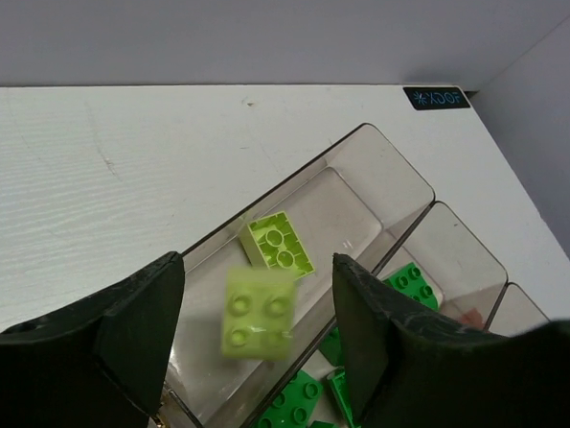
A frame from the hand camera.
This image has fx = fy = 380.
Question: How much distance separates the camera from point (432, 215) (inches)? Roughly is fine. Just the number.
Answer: 12

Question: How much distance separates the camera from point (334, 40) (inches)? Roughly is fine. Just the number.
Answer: 13

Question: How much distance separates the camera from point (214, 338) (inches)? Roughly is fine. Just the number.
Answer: 9

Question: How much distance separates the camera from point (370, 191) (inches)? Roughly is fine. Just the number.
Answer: 13

